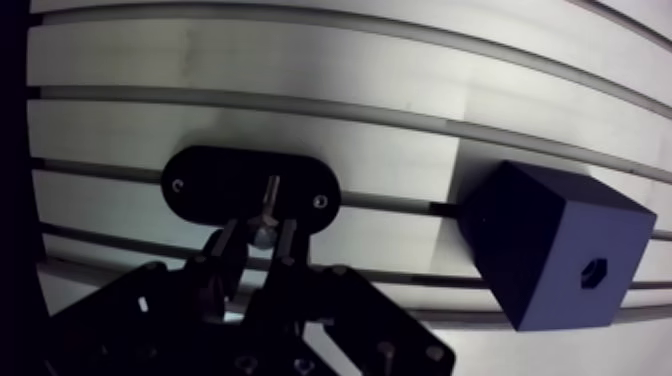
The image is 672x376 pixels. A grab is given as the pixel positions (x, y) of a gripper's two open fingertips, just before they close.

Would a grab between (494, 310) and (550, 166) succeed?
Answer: Yes

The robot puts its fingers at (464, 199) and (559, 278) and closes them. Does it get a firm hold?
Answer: No

